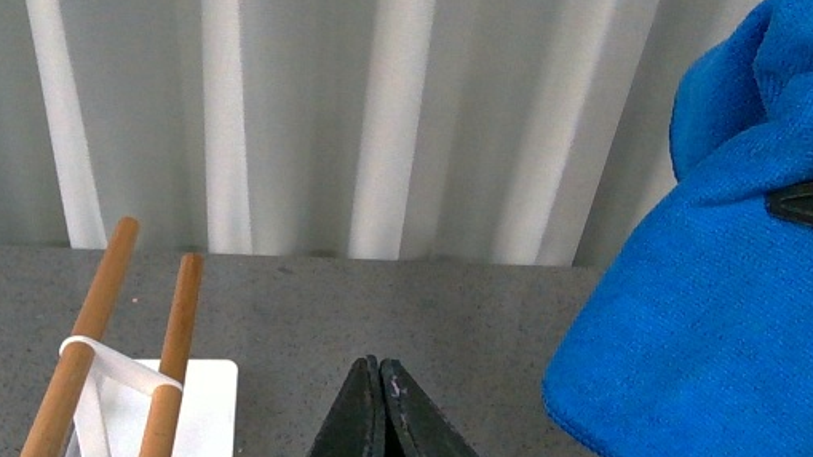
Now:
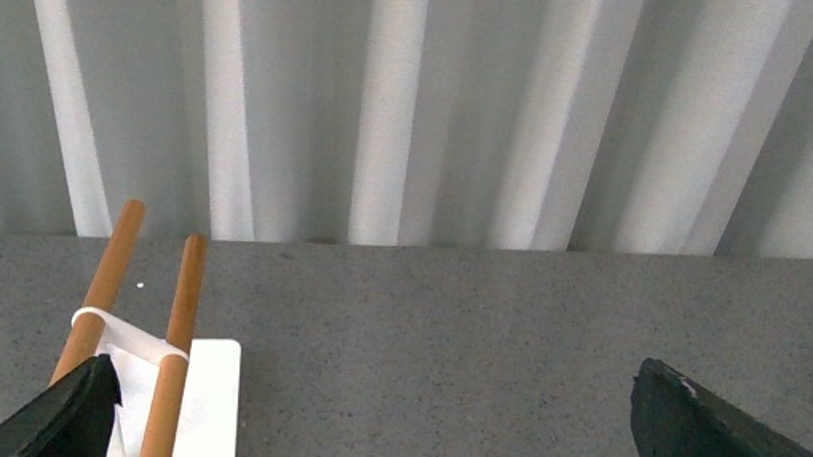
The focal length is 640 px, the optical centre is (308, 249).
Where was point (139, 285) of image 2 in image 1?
[134, 300]
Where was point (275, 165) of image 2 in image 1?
[274, 177]
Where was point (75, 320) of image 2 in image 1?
[64, 349]
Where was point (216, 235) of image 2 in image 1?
[214, 248]
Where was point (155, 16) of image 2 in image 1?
[152, 24]
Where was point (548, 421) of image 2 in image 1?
[555, 447]
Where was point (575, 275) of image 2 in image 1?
[581, 292]
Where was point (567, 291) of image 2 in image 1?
[573, 309]
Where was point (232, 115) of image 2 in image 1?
[230, 126]
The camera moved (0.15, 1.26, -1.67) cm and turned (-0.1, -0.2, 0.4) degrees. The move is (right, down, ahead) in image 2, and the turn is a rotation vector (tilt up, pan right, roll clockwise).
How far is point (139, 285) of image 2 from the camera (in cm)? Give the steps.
In image 1: (134, 300)
Lens distortion: small
Corrected for the turn = (134, 300) rotated by (0.1, 0.2, -0.4) degrees = (137, 300)
Parallax in y = 300 - 285 = 15 px
Pixels from centre = 300 - 249 = 51 px
Depth = (focal length * move down - pixels from centre * move ahead) / parallax = (640 * 1.26 - 51 * (-1.67)) / 15 = (806.4 - (-85.17)) / 15 = 891.57 / 15 = 59.4 cm
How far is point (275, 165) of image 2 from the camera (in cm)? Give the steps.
In image 1: (274, 177)
Lens distortion: small
Corrected for the turn = (274, 177) rotated by (0.1, 0.2, -0.4) degrees = (276, 176)
Parallax in y = 176 - 165 = 11 px
Pixels from centre = 176 - 249 = -73 px
Depth = (focal length * move down - pixels from centre * move ahead) / parallax = (640 * 1.26 - (-73) * (-1.67)) / 11 = (806.4 - 121.91) / 11 = 684.49 / 11 = 62.2 cm
